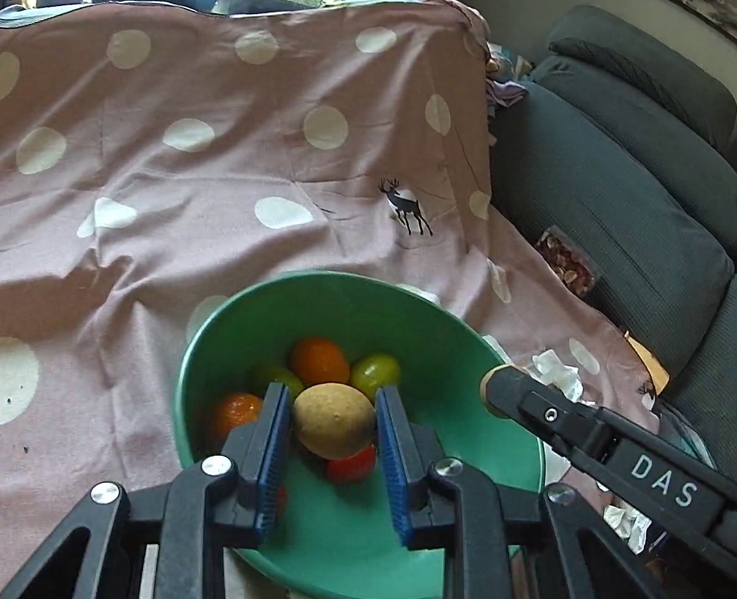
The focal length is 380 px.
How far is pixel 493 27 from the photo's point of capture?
96.8cm

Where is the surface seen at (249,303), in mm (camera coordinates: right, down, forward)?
(-68, 2, 206)

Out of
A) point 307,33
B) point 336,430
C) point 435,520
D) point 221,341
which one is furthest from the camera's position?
point 307,33

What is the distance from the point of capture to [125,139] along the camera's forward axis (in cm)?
35.1

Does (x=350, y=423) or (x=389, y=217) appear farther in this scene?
(x=389, y=217)

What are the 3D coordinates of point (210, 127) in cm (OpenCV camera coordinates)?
(-20.5, -22.8, 42.6)

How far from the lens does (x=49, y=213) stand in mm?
261

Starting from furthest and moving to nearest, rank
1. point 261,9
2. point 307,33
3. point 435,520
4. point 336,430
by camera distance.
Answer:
point 261,9, point 307,33, point 336,430, point 435,520

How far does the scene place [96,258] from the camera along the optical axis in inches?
8.63

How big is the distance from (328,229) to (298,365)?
0.668 ft

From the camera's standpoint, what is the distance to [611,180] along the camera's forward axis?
1.947 ft

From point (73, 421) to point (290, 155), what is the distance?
0.420 m

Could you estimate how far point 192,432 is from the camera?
6.09 inches

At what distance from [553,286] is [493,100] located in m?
0.411

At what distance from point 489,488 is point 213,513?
0.059 meters

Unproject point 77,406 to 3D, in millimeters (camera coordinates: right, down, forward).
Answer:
(-179, 67, 174)

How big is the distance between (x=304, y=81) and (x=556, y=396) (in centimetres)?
54.4

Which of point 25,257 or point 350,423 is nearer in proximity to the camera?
point 350,423

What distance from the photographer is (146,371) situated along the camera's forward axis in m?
0.185

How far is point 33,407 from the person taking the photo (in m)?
0.158

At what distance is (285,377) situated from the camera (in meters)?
0.226

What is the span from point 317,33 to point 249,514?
2.117 ft

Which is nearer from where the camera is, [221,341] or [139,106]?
[221,341]
